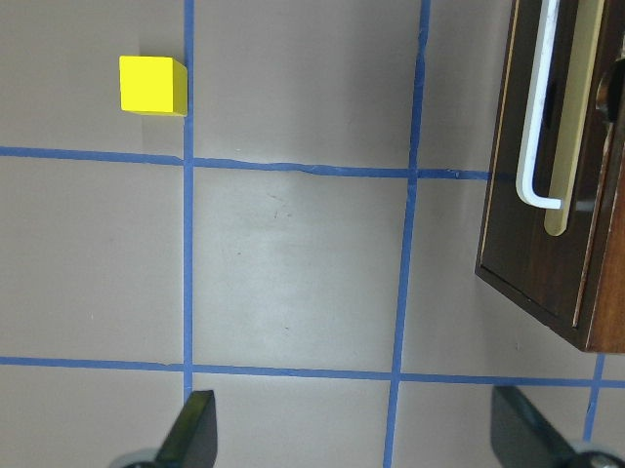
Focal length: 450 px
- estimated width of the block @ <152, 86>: 0.064 m
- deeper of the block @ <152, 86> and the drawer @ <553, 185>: The block
